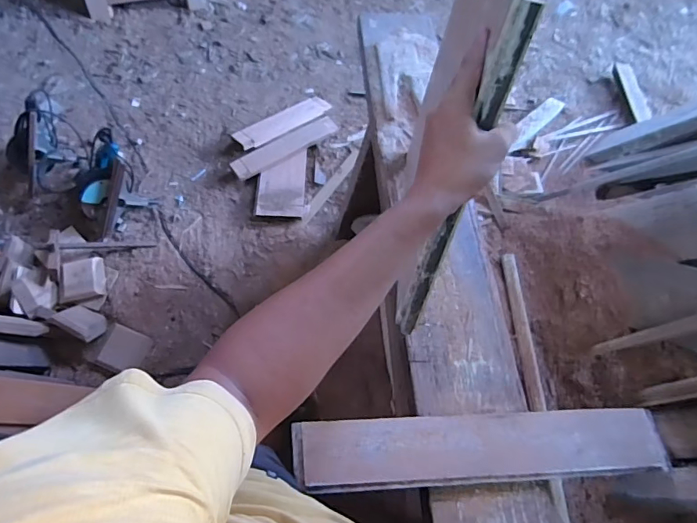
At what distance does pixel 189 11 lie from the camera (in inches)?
81.01

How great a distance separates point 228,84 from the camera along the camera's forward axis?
6.372ft

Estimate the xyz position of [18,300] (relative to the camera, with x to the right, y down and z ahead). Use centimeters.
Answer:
(-99.1, 11.9, 128.4)

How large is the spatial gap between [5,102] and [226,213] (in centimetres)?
103.8

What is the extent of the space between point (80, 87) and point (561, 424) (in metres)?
2.025

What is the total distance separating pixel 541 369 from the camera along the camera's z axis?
1362 millimetres

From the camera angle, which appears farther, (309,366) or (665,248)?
(665,248)

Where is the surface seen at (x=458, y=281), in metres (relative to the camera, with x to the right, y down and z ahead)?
(0.211, 0.039, 0.947)

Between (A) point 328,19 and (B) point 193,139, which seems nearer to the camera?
(B) point 193,139

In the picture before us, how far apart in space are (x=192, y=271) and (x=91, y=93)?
0.949 meters

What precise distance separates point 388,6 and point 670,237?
161.0cm

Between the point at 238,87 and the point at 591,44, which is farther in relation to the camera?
the point at 591,44

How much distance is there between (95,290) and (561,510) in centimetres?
139.4

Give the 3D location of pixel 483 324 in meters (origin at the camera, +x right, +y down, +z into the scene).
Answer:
(0.247, 0.117, 0.916)

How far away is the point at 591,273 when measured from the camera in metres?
1.391

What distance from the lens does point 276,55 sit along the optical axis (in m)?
2.060

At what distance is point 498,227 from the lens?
1.571m

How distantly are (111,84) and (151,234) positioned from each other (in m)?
0.769

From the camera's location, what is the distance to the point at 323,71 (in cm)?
204.9

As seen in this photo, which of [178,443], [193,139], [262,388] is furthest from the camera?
[193,139]

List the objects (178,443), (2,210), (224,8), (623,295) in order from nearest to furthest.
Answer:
(178,443), (623,295), (2,210), (224,8)

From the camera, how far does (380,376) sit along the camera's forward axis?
146.6 centimetres

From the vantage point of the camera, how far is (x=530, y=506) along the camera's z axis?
0.779 metres
